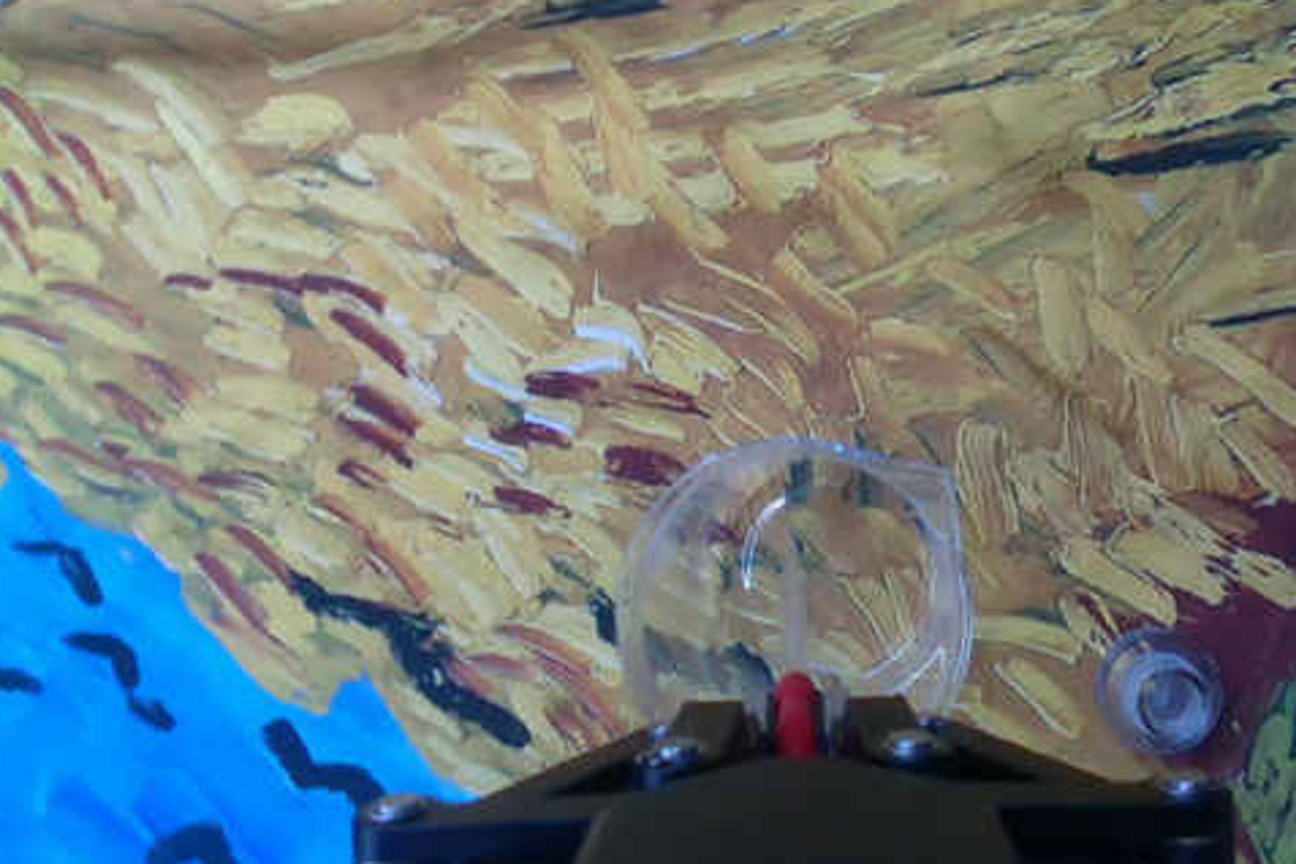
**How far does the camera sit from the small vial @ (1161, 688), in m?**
about 0.384 m

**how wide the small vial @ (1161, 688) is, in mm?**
about 37 mm

